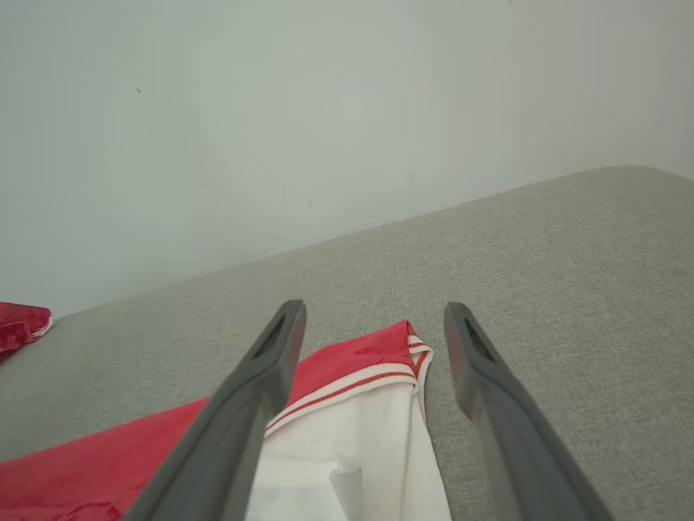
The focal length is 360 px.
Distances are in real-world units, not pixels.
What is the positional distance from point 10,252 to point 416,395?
91.4 cm

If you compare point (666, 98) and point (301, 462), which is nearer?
point (301, 462)

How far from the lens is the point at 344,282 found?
336 mm

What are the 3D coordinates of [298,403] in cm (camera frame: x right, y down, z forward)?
(-2.7, 8.0, 19.9)

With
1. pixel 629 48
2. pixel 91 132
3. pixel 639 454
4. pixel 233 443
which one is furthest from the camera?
pixel 91 132

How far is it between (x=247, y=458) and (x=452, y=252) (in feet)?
0.924

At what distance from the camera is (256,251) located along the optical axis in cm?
70.3

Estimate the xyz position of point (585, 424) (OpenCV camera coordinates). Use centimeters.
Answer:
(11.8, 8.1, 16.0)

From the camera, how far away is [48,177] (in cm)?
67.3

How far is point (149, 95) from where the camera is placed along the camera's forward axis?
59.4cm

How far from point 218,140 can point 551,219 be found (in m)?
0.518

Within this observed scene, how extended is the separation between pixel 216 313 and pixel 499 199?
1.107ft

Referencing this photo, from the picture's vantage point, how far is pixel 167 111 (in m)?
0.602

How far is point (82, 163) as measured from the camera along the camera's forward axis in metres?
0.655

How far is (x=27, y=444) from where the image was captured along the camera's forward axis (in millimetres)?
285

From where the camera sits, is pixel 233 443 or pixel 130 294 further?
pixel 130 294

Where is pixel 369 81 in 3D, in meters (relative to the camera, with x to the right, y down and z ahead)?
(0.035, -0.267, 0.552)

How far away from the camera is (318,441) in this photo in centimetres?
17.7

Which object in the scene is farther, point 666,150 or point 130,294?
point 130,294

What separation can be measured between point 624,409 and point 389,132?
51.0 centimetres

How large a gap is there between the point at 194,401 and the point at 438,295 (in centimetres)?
19.4

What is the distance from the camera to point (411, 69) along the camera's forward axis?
538 mm

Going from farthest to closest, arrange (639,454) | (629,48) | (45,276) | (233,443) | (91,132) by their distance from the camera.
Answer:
1. (45,276)
2. (91,132)
3. (629,48)
4. (639,454)
5. (233,443)
